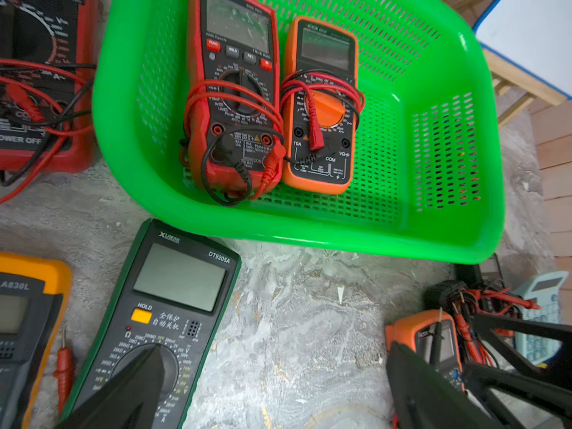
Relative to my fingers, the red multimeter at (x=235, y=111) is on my left.
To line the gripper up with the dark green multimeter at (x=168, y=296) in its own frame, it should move 81 millimetres left and 45 millimetres down.
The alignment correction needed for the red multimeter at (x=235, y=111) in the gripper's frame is 30 millimetres left and 74 millimetres up.
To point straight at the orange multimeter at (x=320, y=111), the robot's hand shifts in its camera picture up.
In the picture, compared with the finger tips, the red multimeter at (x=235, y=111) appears higher.
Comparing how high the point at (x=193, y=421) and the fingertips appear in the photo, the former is lower.
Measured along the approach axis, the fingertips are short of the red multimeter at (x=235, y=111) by 139 millimetres.
